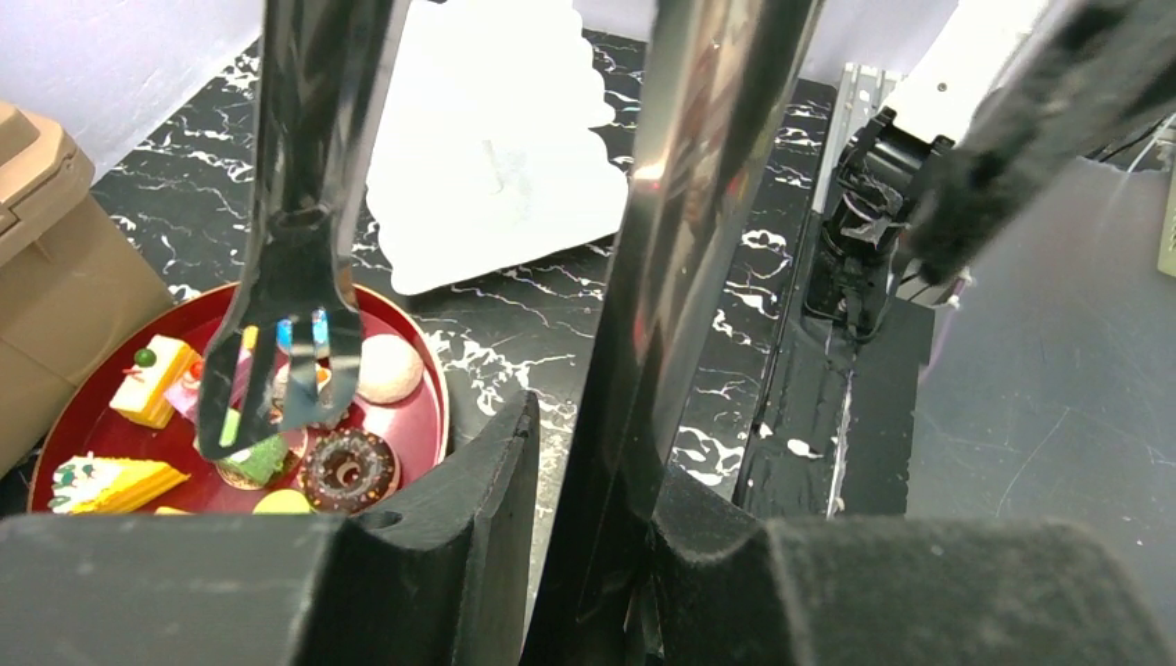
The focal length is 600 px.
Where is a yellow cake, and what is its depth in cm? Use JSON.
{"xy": [100, 484], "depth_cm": 41.4}
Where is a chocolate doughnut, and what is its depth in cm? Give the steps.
Pixel: (348, 475)
Edges: (306, 494), (389, 447)
Size in pixels = √((389 − 306)² + (494 − 447)²) = 95 px
Real size ≈ 6.4 cm
Distance = focal length × real size ÷ size in pixels = 600 × 6.4 ÷ 95 = 40.4 cm
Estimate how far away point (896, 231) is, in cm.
52.6
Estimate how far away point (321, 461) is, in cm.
43.1
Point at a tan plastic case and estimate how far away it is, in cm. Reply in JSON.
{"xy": [83, 292], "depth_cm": 44.6}
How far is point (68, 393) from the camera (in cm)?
46.5
